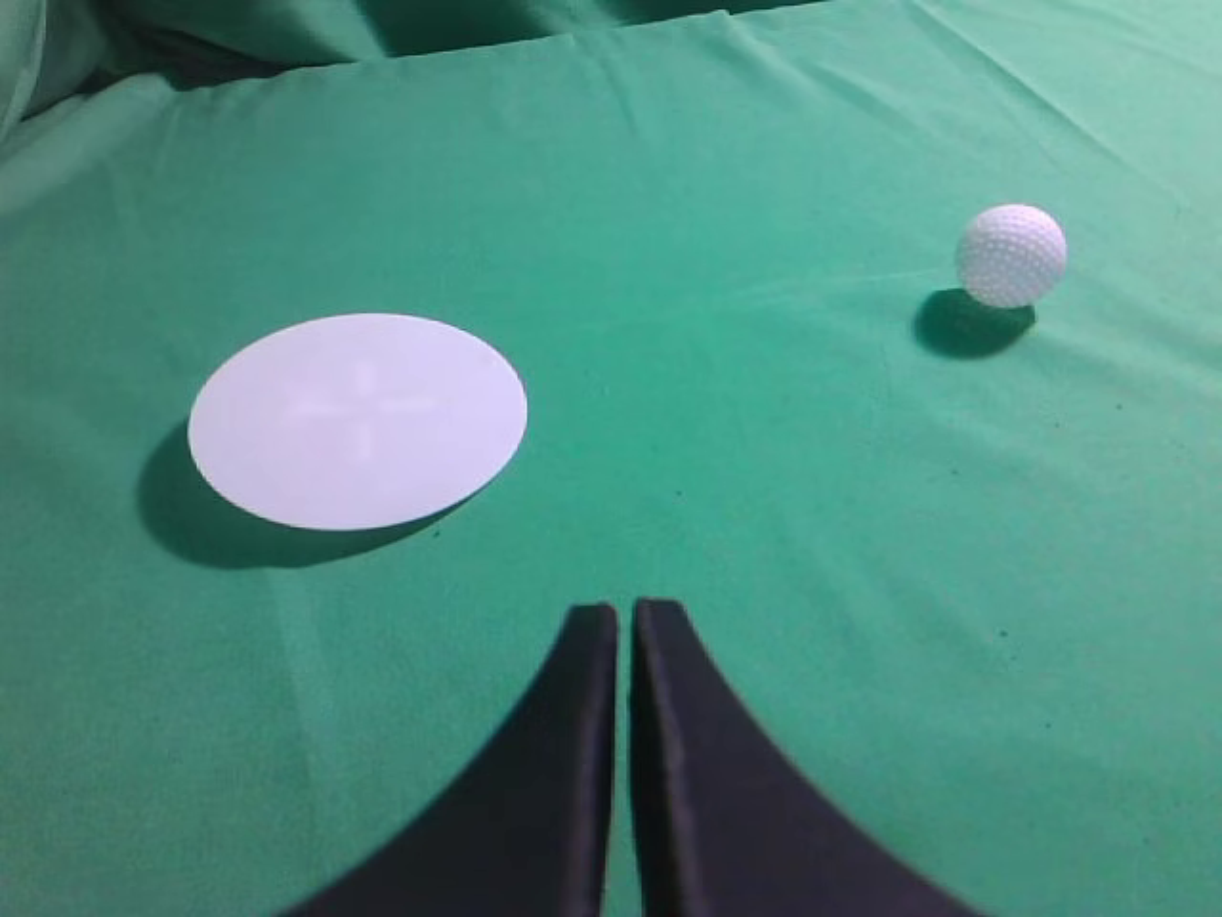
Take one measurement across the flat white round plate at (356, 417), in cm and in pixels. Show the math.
Actual size ~ 11.8 cm
Edges: (189, 422), (526, 422)
Size in the image = 526 - 189 = 337 px
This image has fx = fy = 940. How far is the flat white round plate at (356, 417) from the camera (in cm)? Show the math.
Distance from the camera = focal length * actual size / size in the image = 940 * 11.8 / 337 = 32.9 cm
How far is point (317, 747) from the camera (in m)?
0.250
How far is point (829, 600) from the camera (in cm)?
27.4
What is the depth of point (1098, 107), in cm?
51.4
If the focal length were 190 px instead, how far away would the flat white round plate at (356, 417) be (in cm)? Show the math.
Distance from the camera = focal length * actual size / size in the image = 190 * 11.8 / 337 = 6.7 cm
